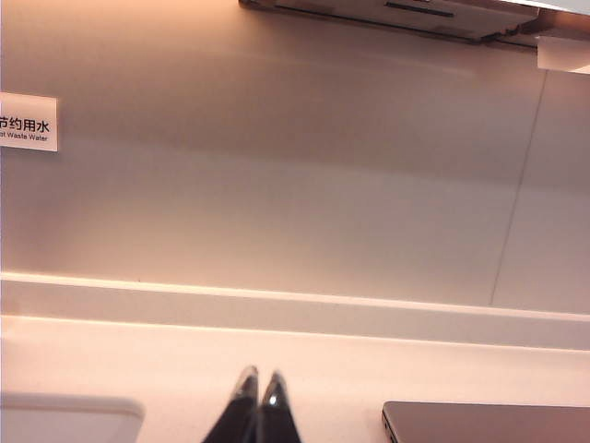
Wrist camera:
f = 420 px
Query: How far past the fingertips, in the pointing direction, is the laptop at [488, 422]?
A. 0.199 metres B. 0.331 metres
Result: A
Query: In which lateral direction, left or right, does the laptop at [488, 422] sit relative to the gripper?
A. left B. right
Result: B
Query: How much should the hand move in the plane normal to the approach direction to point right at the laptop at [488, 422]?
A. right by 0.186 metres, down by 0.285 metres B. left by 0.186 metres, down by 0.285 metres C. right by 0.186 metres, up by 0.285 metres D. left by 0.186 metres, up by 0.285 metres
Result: A
